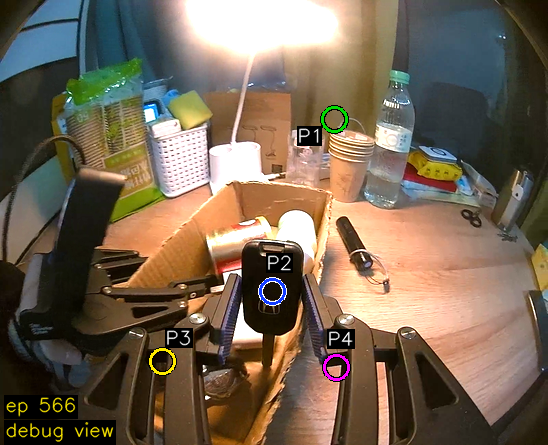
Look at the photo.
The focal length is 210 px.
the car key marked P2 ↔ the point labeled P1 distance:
43.5 centimetres
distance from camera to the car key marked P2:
11.0 centimetres
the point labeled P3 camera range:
6.3 centimetres
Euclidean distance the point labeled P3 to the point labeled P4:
14.6 centimetres
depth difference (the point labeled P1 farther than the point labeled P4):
27.4 centimetres
